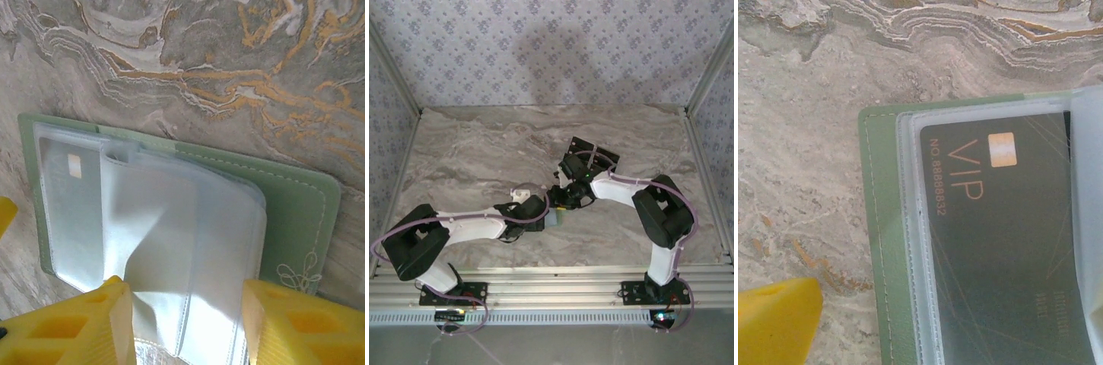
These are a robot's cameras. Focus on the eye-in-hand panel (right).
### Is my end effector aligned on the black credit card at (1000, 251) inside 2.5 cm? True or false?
True.

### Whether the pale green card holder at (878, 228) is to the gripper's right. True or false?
False.

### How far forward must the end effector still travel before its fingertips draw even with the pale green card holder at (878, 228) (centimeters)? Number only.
1.4

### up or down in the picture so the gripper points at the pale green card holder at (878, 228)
up

